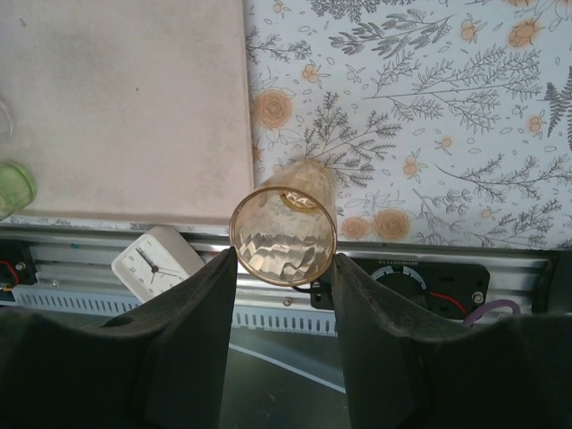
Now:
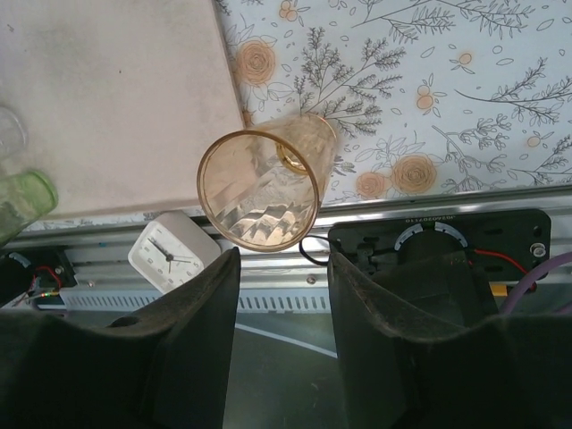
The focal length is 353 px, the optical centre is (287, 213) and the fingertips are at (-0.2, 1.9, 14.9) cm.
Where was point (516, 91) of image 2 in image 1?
[479, 174]
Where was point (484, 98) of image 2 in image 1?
[455, 175]
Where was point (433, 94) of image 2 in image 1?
[417, 164]
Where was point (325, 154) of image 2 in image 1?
[330, 200]
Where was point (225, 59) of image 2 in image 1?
[247, 101]
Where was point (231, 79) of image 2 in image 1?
[249, 118]
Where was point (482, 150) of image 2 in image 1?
[447, 214]
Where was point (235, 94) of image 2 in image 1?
[249, 132]
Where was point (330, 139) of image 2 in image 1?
[333, 189]
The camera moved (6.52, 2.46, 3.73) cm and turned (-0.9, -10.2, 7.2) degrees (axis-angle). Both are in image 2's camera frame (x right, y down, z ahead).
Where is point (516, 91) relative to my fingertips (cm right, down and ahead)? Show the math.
Match in image 1: (479, 174)
Lens distortion: small
Corrected for the turn = (479, 174) rotated by (0.9, 10.2, -7.2) degrees = (563, 132)
Shift in x = 563 - 516 = 47 px
Pixels from centre = 563 - 287 = 276 px
Depth = (focal length * move right - pixels from centre * move ahead) / shift = (353 * 6.52 - 276 * 3.73) / 47 = (2301.56 - 1029.48) / 47 = 1272.08 / 47 = 27.1 cm
Right of the camera ~ 17.8 cm
Down from the camera ~ -9.4 cm
Offset = (right, down, depth) - fingertips = (17.8, -9.4, 27.1) - (-0.2, 1.9, 14.9) = (18.0, -11.3, 12.2) cm
If I closed now, would that point be between the fingertips? no
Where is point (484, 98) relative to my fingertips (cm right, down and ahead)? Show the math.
Match in image 1: (455, 175)
Lens distortion: small
Corrected for the turn = (455, 175) rotated by (0.9, 10.2, -7.2) degrees = (533, 138)
Shift in x = 533 - 484 = 49 px
Pixels from centre = 533 - 287 = 246 px
Depth = (focal length * move right - pixels from centre * move ahead) / shift = (353 * 6.52 - 246 * 3.73) / 49 = (2301.56 - 917.58) / 49 = 1383.98 / 49 = 28.2 cm
Right of the camera ~ 15.9 cm
Down from the camera ~ -9.3 cm
Offset = (right, down, depth) - fingertips = (15.9, -9.3, 28.2) - (-0.2, 1.9, 14.9) = (16.1, -11.2, 13.3) cm
If I closed now, would that point be between the fingertips? no
